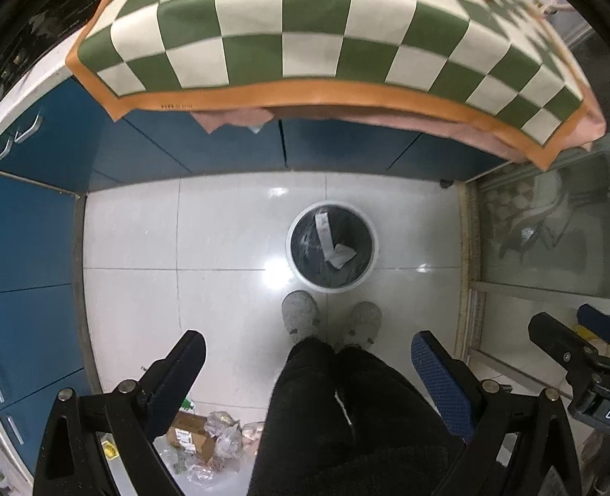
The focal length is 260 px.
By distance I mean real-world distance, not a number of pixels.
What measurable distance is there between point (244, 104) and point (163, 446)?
127.9 cm

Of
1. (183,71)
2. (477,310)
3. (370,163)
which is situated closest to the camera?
(183,71)

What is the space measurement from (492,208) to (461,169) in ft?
0.851

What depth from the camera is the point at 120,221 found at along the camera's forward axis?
897mm

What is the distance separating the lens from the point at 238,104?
31.7 centimetres

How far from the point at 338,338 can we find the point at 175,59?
3.052ft

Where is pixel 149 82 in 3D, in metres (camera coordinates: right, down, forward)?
(-0.225, -0.244, 0.259)

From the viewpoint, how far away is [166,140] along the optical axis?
0.522m

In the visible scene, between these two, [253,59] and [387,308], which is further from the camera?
[387,308]

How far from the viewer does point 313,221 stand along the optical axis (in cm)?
73.7

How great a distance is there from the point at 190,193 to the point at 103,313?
0.720 meters

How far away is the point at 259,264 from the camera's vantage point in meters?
0.905

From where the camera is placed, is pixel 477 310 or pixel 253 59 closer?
pixel 253 59

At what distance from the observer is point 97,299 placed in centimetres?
88.0

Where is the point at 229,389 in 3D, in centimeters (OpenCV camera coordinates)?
(-30.8, 56.7, 87.6)

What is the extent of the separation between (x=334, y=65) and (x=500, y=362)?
3.543 feet

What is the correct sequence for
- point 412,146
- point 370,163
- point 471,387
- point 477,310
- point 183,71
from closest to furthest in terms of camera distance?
point 471,387, point 183,71, point 412,146, point 370,163, point 477,310

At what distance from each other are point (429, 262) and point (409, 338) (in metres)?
0.310

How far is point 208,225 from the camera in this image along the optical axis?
90.6 cm

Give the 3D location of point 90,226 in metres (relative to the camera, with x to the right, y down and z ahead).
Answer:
(-1.035, -0.117, 0.891)

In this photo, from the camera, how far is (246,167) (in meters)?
0.794

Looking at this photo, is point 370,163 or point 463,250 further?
point 463,250

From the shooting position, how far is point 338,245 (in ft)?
2.613
